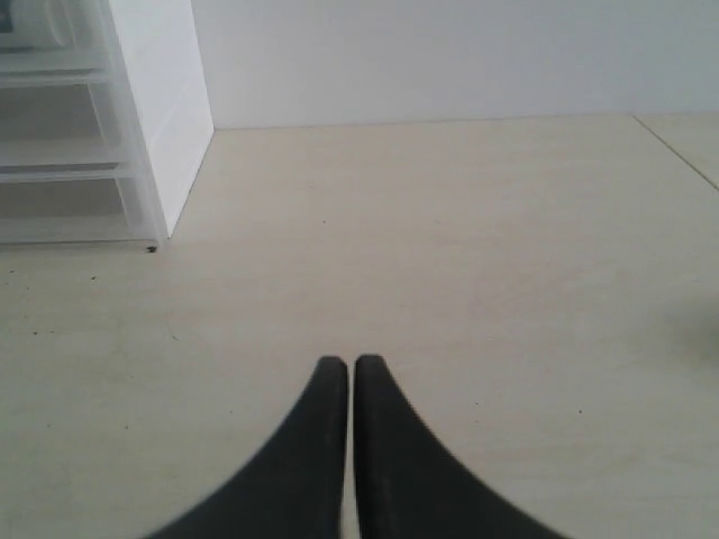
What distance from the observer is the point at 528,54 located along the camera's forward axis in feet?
2.06

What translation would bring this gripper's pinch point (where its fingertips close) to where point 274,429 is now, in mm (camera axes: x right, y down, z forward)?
(-47, 73, 199)

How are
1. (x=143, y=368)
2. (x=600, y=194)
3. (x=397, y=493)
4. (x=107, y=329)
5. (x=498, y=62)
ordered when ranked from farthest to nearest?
(x=498, y=62) → (x=600, y=194) → (x=107, y=329) → (x=143, y=368) → (x=397, y=493)

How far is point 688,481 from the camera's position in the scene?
0.940ft

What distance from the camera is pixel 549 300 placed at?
404mm

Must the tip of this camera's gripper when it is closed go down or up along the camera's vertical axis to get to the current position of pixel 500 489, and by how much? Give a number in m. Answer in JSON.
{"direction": "down", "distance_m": 0.093}

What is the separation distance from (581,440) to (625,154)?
38.4 cm

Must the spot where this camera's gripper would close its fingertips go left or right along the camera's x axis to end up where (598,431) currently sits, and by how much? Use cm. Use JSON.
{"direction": "right", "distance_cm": 13.5}

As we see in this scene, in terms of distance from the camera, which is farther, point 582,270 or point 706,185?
point 706,185

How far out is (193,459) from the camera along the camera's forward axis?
0.999ft

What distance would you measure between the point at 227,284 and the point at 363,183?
0.624 ft

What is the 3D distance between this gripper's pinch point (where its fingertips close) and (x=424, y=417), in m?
0.22

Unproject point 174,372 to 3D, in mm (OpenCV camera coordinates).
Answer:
(-117, 81, 357)

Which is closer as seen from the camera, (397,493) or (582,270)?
(397,493)

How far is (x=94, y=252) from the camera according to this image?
0.47 m

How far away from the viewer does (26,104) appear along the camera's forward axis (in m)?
0.41

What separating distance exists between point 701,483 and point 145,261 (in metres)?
0.40

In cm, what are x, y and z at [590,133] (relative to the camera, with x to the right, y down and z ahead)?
(26.6, -13.0, 63.8)

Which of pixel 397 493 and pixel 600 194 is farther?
pixel 600 194

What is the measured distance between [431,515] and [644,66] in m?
0.70

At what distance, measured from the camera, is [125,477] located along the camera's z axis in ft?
0.97

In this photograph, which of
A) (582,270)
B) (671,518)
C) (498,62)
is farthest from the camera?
(498,62)

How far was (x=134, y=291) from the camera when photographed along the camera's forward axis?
16.70 inches

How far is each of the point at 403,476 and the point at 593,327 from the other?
1.131 feet

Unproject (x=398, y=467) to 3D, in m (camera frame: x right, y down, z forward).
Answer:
(0.005, 0.030, 0.075)

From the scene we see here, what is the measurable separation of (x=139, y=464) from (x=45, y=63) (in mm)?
276

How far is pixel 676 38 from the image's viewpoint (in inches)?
24.47
